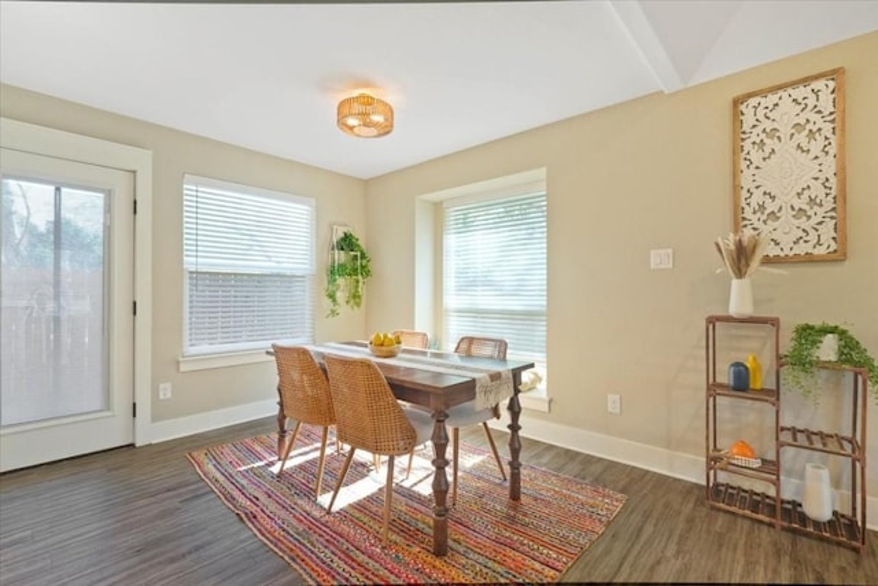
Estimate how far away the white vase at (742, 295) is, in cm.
213.7
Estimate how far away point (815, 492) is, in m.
1.996
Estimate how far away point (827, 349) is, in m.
1.927
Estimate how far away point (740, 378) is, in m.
2.156
